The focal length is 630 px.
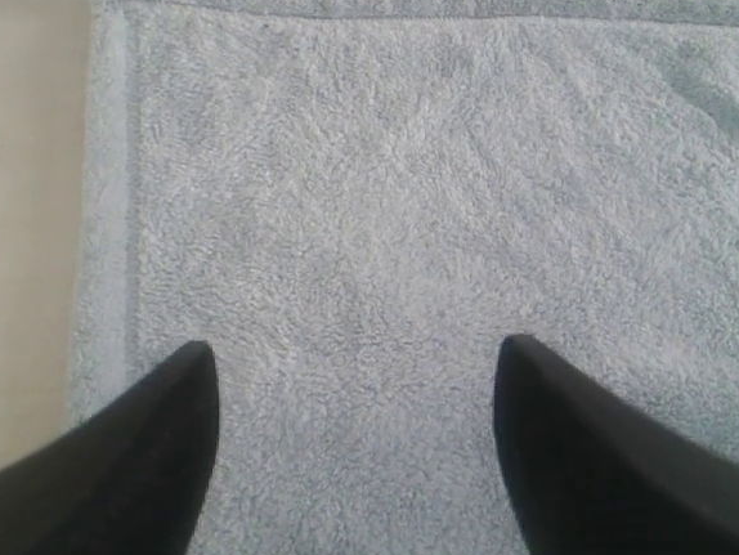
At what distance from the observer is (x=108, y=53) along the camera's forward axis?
0.925ft

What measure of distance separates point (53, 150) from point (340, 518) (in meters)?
0.189

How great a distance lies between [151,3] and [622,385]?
271mm

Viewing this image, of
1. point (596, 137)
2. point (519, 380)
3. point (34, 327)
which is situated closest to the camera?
point (519, 380)

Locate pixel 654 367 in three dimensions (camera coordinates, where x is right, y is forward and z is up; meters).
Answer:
(0.118, 0.269, -0.037)

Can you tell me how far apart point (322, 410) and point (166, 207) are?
0.343 feet

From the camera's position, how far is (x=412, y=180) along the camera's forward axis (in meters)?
0.280

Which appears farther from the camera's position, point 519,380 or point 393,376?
point 393,376

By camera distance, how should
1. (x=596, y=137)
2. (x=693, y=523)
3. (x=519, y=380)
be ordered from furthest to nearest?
1. (x=596, y=137)
2. (x=519, y=380)
3. (x=693, y=523)

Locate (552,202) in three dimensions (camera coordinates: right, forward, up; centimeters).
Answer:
(8.3, 28.6, 3.4)

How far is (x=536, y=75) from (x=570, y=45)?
1.08 inches

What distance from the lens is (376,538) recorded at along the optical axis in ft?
0.760

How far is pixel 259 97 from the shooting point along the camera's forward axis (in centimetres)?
28.4

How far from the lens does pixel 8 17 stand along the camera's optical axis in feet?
0.928

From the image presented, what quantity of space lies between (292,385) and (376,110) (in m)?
0.131

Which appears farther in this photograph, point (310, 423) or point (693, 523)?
point (310, 423)

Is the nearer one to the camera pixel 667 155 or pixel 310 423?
pixel 310 423

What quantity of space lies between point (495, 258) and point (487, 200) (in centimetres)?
2.8

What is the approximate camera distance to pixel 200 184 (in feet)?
0.871

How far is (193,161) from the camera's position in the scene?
10.57 inches

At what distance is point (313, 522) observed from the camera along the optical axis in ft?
0.757

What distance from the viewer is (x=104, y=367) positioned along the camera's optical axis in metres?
0.236

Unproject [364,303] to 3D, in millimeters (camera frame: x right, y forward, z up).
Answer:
(-2, 259, -10)
